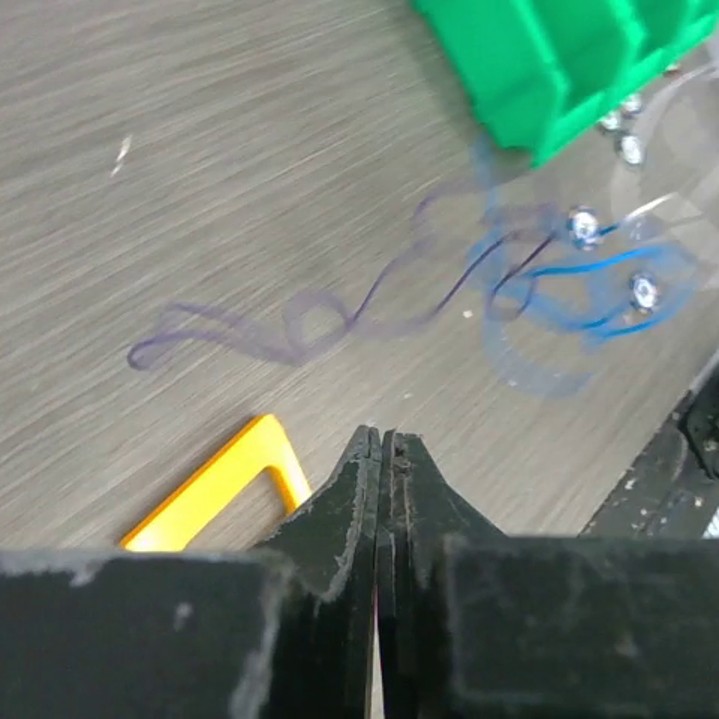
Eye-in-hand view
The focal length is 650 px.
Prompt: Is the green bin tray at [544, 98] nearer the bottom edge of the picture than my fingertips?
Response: no

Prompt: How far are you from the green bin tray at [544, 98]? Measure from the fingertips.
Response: 37 centimeters

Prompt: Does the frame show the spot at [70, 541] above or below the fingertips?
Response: below

